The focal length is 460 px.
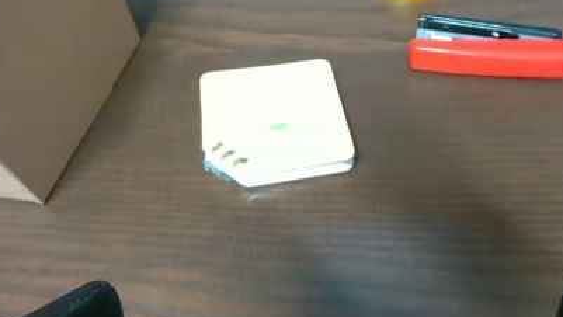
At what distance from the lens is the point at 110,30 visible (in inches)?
11.47

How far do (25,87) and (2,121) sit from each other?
0.021 metres

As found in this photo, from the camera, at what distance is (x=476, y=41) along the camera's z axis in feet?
0.878

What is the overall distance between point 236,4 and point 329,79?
0.114m

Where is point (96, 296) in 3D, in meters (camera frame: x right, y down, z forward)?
(-0.035, 0.026, 0.092)

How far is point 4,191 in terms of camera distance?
0.814 ft

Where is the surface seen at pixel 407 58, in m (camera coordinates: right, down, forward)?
(0.084, -0.067, 0.294)

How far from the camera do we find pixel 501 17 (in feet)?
1.020

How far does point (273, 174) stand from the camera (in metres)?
0.241

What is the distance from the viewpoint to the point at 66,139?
0.873 feet

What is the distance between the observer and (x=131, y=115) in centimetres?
28.5

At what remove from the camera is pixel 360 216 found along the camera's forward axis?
0.752ft

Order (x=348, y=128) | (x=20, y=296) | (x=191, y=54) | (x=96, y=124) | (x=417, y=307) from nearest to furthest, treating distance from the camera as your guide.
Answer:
(x=417, y=307) → (x=20, y=296) → (x=348, y=128) → (x=96, y=124) → (x=191, y=54)

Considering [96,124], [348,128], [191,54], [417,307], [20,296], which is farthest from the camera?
[191,54]

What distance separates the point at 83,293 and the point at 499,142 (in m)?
0.228

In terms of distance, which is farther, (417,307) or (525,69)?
(525,69)

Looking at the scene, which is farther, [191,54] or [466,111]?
[191,54]

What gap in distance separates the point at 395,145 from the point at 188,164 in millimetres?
116

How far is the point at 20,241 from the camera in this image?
241 mm

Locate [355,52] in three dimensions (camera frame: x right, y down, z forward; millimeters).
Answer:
(50, -71, 301)

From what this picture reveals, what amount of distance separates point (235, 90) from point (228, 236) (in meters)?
0.089

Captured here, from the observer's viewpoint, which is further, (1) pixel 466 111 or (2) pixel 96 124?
(2) pixel 96 124

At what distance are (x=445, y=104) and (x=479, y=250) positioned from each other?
0.096 m
